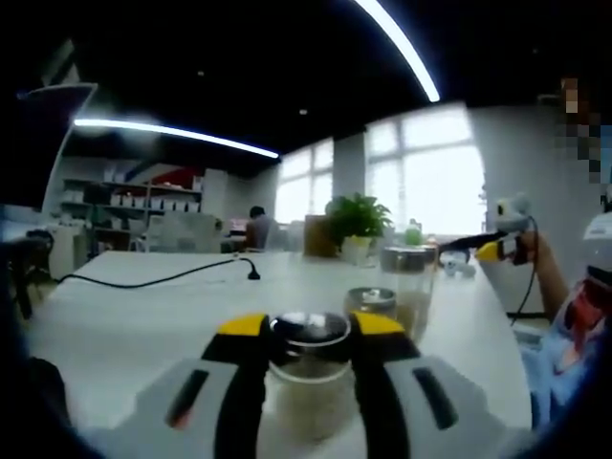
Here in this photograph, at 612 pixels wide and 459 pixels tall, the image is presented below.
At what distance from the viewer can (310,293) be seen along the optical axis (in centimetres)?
43.9

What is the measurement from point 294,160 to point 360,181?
6.071 feet

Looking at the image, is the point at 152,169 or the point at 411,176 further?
the point at 152,169

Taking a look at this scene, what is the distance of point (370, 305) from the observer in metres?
0.138

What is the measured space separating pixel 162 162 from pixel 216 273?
5.026m

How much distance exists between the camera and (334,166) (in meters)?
3.333

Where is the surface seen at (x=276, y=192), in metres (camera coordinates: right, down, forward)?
(-0.814, -0.799, 4.567)

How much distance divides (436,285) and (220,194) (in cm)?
531.4

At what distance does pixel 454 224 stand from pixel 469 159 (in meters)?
0.842

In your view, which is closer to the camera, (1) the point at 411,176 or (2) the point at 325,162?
(1) the point at 411,176

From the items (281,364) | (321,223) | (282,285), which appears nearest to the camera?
(281,364)

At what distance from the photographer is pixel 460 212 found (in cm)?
189.1

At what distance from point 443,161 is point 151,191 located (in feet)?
18.613

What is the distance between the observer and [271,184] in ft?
15.691

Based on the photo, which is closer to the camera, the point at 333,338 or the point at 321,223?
the point at 333,338

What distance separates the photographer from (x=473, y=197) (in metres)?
1.758

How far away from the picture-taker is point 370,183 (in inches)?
112.15

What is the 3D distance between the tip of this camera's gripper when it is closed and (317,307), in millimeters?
240

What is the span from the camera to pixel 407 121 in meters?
2.357

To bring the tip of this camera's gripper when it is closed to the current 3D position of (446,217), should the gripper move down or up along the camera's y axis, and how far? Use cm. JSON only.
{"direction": "up", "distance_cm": 16.5}

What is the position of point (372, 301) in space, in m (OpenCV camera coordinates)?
(0.046, 0.057, 0.140)

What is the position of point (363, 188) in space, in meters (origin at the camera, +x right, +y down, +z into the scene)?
(0.786, -0.575, 2.910)

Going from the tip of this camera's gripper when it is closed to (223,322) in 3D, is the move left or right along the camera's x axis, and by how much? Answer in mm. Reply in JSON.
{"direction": "left", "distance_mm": 125}

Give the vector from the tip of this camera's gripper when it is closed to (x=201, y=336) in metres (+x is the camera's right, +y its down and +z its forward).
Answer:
(-0.135, 0.085, 0.069)

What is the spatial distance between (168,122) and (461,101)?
4.785 m

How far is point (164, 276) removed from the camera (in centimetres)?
41.2

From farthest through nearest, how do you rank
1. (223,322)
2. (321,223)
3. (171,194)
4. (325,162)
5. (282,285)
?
(171,194) → (325,162) → (321,223) → (282,285) → (223,322)
